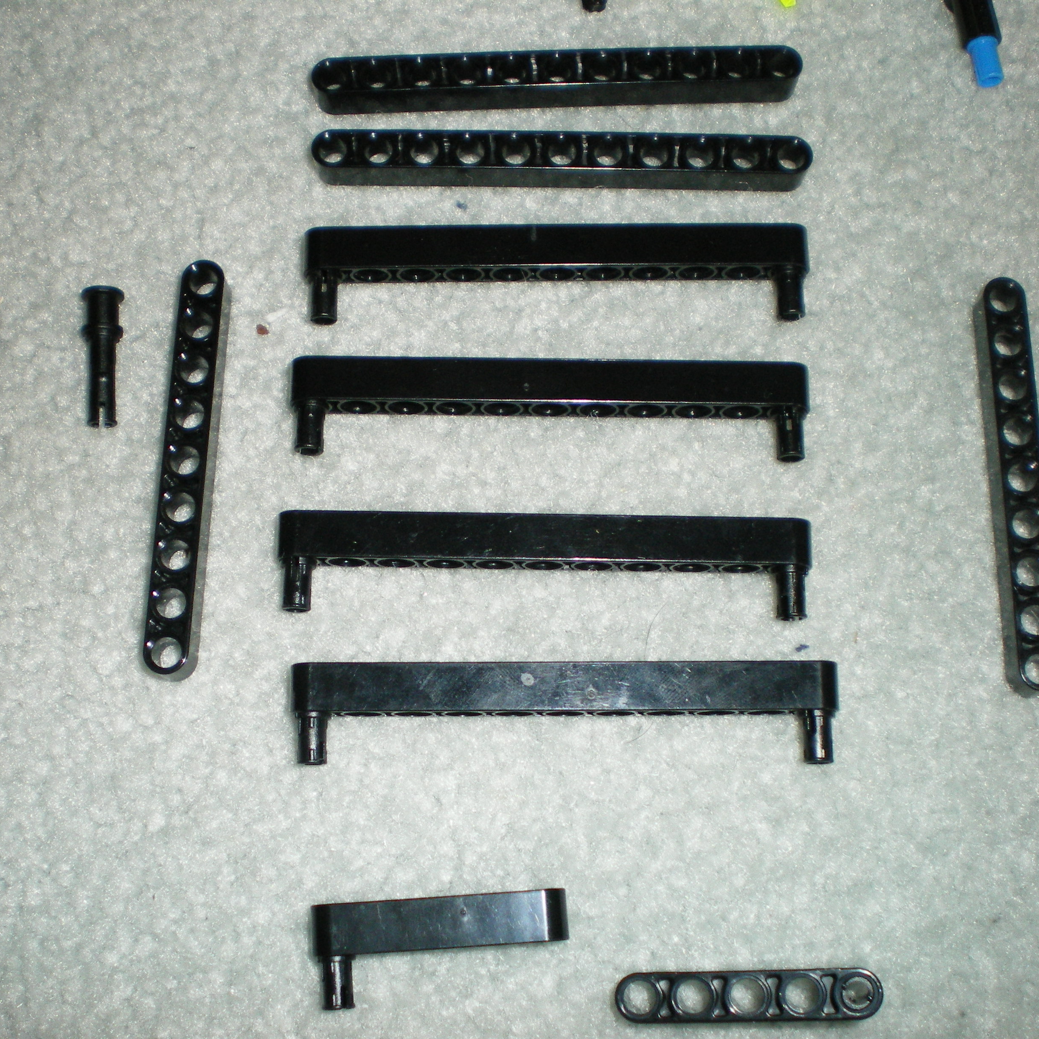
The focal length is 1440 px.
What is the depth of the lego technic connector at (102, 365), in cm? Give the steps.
Edge pixels: (102, 286), (99, 426)
Real size ≈ 2.4 cm
Size in the image = √((102 − 99)² + (426 − 286)²) = 140 px
Depth = focal length × real size / size in the image = 1440 × 2.4 / 140 = 24.7 cm
